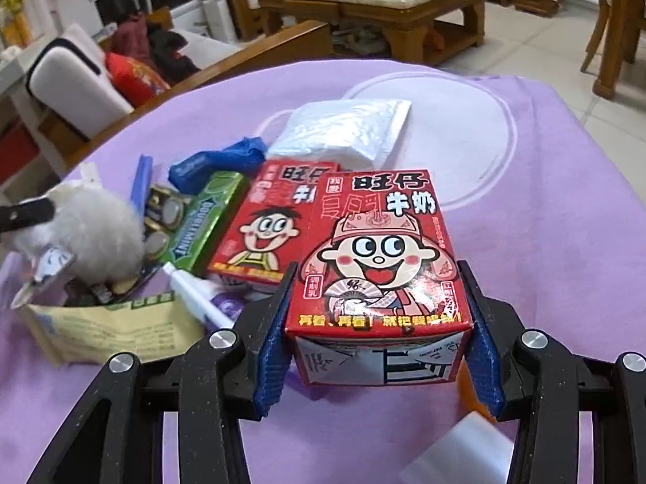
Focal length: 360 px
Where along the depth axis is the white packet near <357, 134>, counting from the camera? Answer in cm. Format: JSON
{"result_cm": 25}
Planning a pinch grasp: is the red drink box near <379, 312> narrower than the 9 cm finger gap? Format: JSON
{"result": true}
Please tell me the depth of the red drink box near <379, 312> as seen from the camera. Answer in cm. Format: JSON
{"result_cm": 10}
